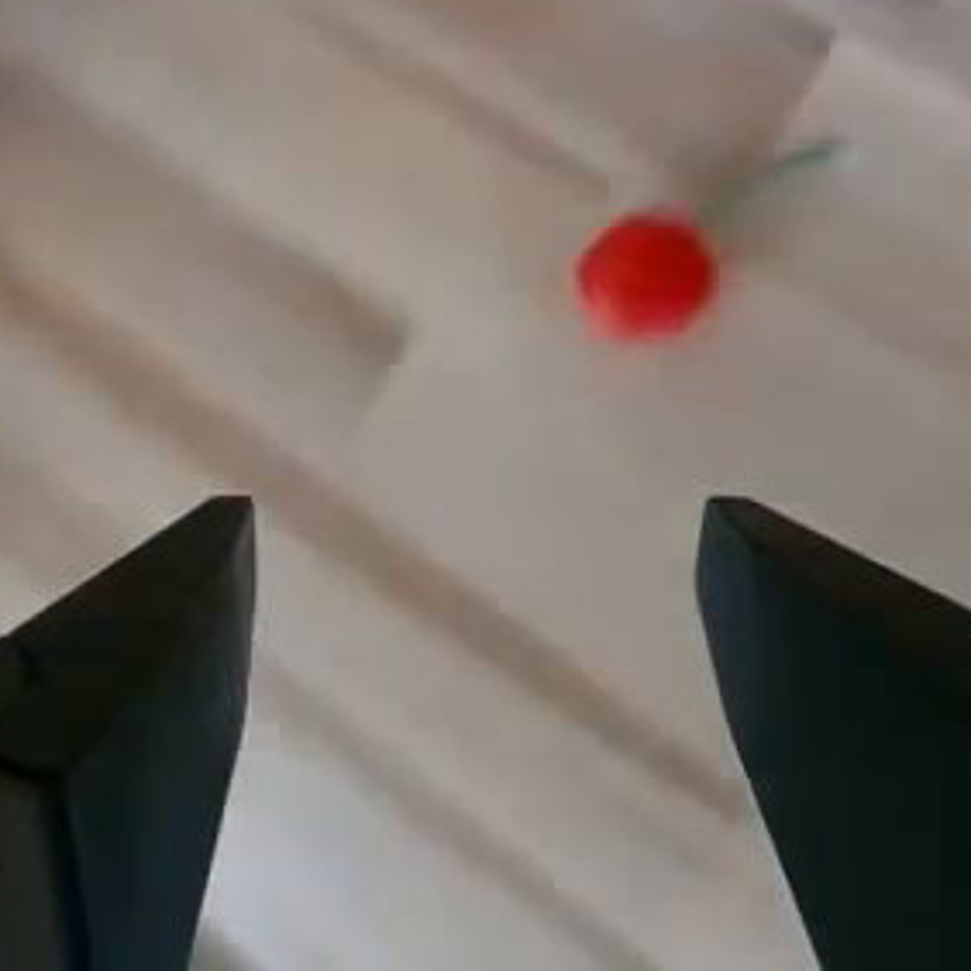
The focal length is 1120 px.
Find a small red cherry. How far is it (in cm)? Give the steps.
Position in the image: (645, 270)
Edge pixels: (585, 308), (708, 247)
Size in the image = √((708 - 585)² + (308 - 247)²) = 137 px
Physical size ≈ 2.5 cm
Depth = focal length × physical size / size in the image = 1120 × 2.5 / 137 = 20.4 cm
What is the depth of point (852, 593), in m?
0.083
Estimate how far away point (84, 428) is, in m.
0.277
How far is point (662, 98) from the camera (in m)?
0.216
